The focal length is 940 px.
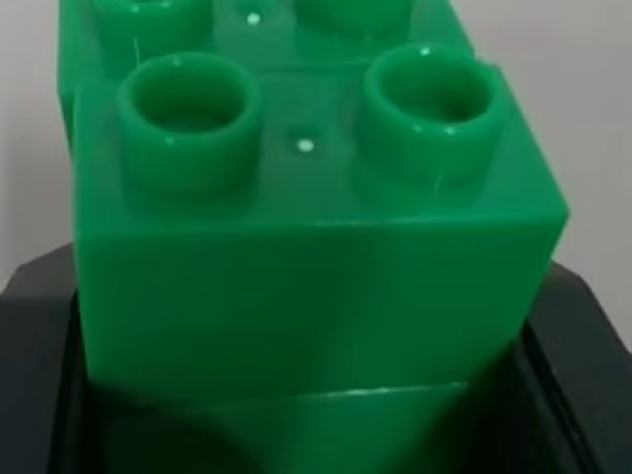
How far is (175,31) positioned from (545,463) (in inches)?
1.75

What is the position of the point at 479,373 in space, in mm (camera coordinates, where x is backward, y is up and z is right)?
(-76, -11, 13)

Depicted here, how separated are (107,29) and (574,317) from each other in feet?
0.149

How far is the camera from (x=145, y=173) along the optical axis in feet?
0.210

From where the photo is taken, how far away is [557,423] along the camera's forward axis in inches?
2.74

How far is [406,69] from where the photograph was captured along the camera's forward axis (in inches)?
2.82

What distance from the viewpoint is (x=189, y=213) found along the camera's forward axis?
0.064 meters

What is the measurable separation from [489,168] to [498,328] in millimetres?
13

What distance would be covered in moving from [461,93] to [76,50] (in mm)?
34

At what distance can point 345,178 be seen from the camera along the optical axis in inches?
2.65

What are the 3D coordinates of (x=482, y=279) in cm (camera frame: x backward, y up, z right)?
(-6.9, -0.3, 1.2)

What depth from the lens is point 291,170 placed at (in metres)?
0.068

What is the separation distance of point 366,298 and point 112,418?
23 mm

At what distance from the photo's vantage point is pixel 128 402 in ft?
0.240

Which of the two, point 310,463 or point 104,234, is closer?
point 104,234

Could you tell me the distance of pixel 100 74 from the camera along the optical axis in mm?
77

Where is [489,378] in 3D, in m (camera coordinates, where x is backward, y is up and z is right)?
(-0.077, -0.011, 0.014)

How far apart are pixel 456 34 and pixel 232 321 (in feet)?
0.109

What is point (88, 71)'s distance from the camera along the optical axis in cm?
7.8
